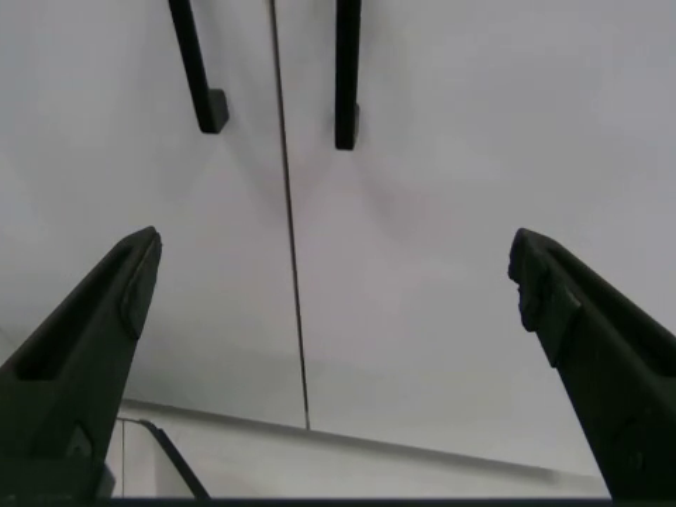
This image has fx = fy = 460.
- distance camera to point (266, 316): 407 mm
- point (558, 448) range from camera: 509 mm
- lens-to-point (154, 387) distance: 574 mm
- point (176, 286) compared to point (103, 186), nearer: Point (103, 186)
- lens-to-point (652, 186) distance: 261 mm
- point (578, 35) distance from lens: 210 mm
